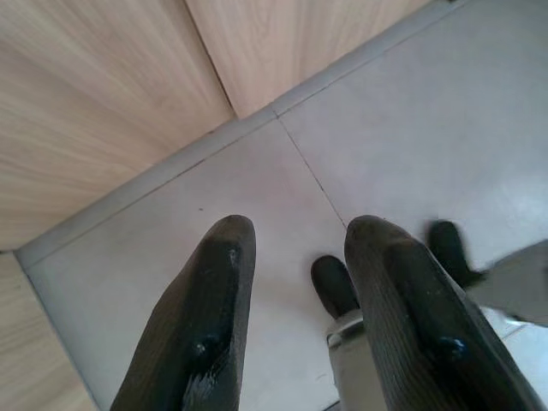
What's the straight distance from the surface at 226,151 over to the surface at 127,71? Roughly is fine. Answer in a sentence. The distance of the surface at 226,151 from the surface at 127,71 is about 32 centimetres.
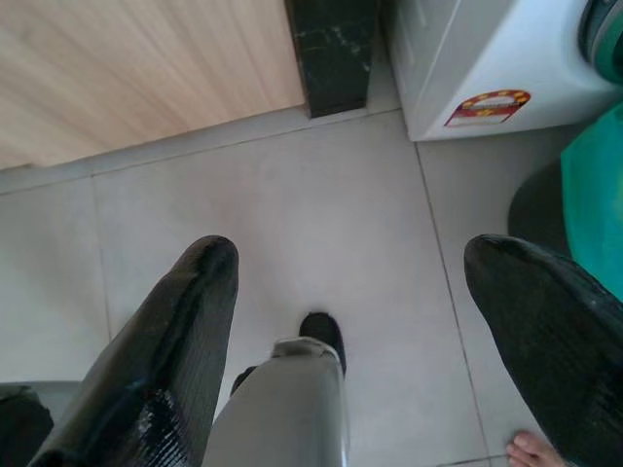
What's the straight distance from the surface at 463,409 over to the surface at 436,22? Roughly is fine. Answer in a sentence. The distance of the surface at 463,409 from the surface at 436,22 is about 54 centimetres.
